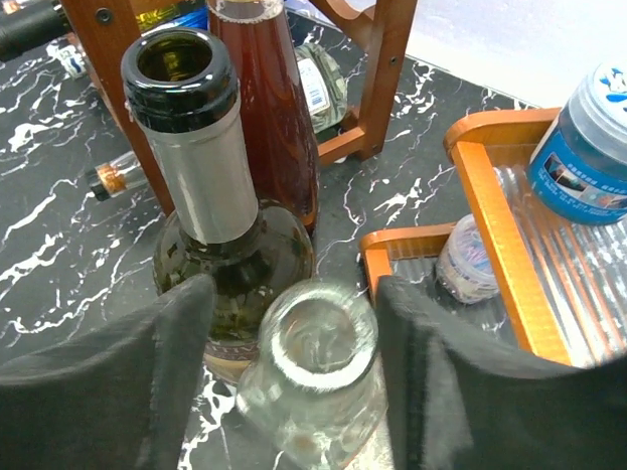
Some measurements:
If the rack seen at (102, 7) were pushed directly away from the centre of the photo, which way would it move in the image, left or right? left
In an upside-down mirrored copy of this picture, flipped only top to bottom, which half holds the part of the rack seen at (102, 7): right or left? left
